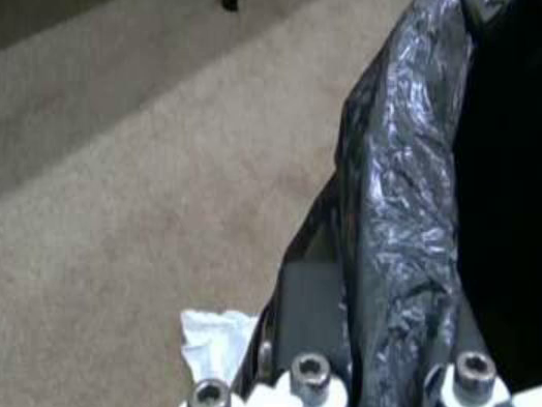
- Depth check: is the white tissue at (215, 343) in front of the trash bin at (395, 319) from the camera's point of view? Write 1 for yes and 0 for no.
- 0
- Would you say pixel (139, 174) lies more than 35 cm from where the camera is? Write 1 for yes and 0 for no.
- 1
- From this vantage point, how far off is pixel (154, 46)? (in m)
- 0.747 m from the camera.
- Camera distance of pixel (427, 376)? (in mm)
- That's 87 mm.
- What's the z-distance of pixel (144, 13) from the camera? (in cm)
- It's about 77.5 cm away.
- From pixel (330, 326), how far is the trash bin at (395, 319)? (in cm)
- roughly 1.5 cm
